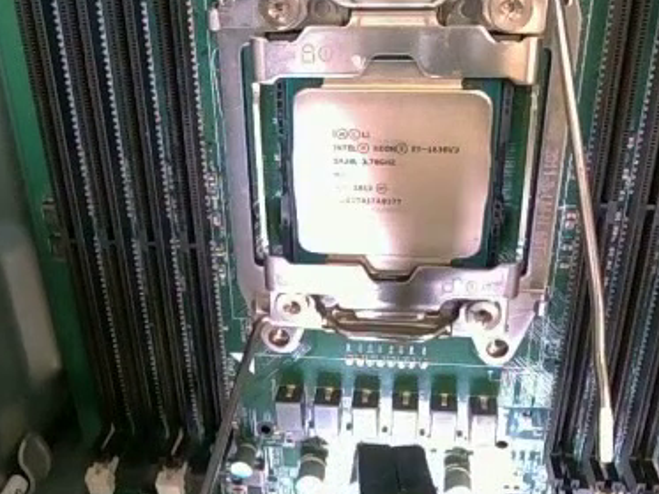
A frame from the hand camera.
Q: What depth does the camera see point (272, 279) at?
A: around 0.168 m
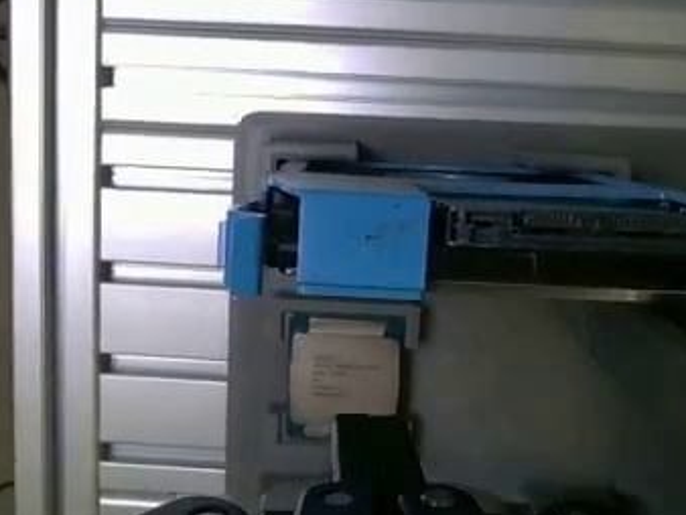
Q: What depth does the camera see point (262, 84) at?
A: around 0.309 m
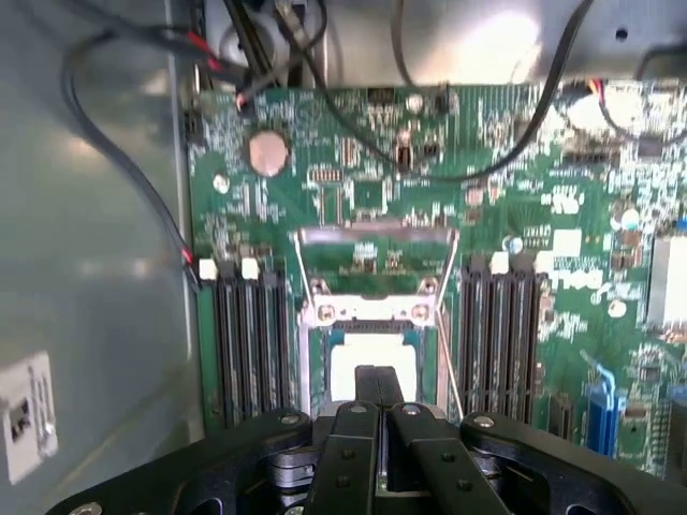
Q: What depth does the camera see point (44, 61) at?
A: around 0.117 m
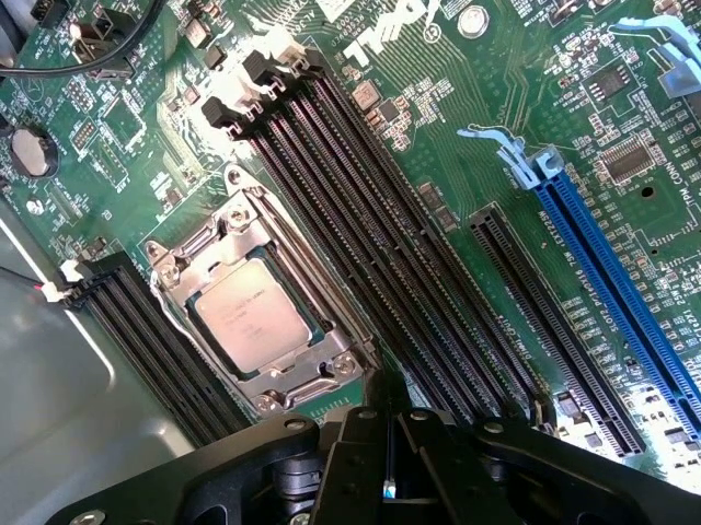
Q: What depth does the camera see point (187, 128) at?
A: around 0.161 m
